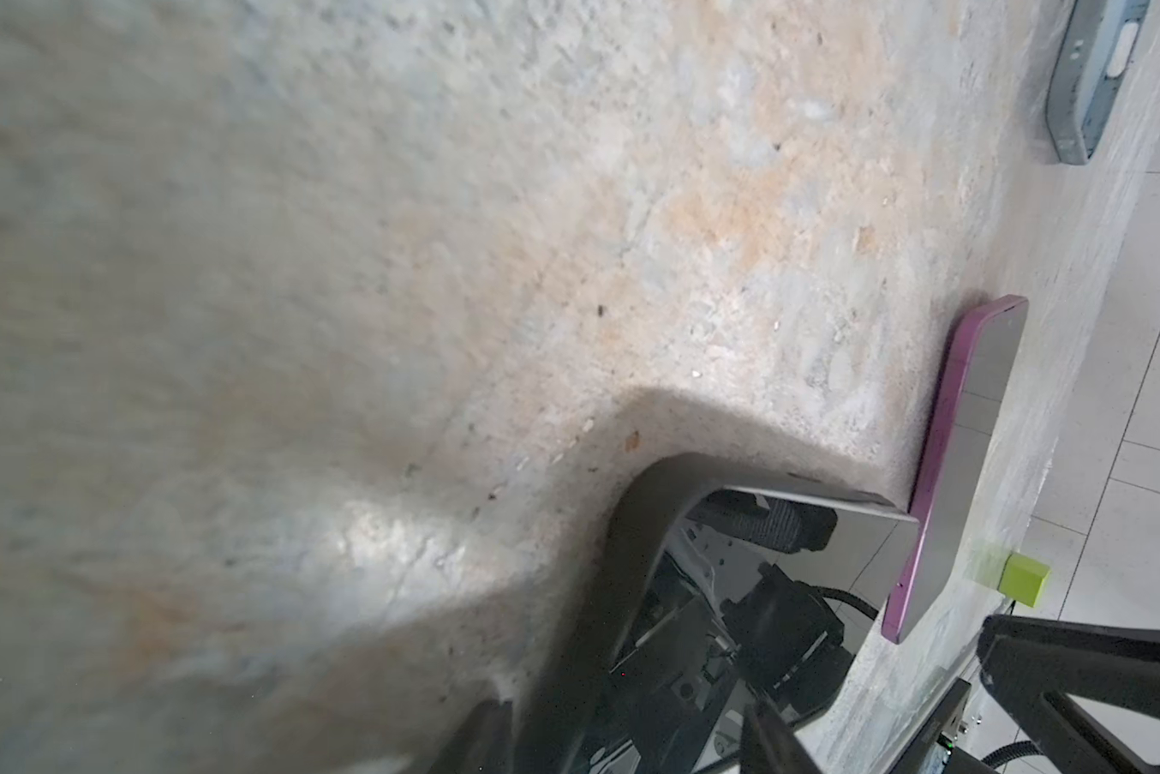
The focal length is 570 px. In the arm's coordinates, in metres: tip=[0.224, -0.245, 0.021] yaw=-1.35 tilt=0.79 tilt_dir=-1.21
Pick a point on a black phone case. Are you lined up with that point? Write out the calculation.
Black phone case: pixel (627, 565)
Going straight down, the gripper lands at: (596, 711)
Error right in the picture ≈ 0.010 m
Error up in the picture ≈ 0.020 m
Picture right, in the arm's axes = (cos(yaw), sin(yaw)) = (cos(-1.35), sin(-1.35)) = (0.219, -0.976)
Picture up, in the arm's axes = (-sin(yaw), cos(yaw)) = (0.976, 0.219)
Move = error right × picture right + error up × picture up = 0.010 × (0.219, -0.976) + 0.020 × (0.976, 0.219) = (0.022, -0.005) m
New position = tip + move = (0.224, -0.245) + (0.022, -0.005) = (0.246, -0.250) m
Distance to move = √(0.022² + (-0.005)²) = 0.023 m
Lined up (within 0.02 m)? 0.023 ≥ 0.02, so no
